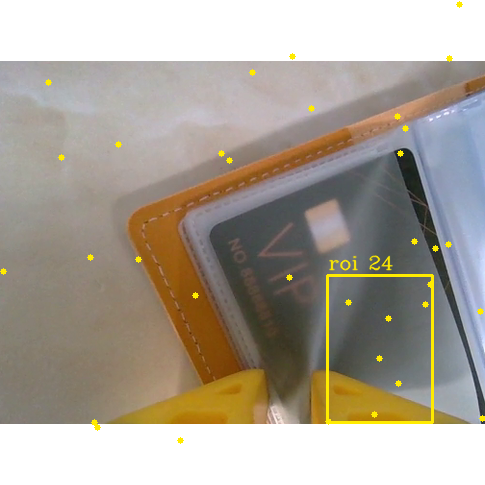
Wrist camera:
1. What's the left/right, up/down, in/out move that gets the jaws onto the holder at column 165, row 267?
You'd move 2.8cm to the left, 3.1cm up and 0.6cm forward.
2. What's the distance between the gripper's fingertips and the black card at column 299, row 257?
Distance is 3.3cm.
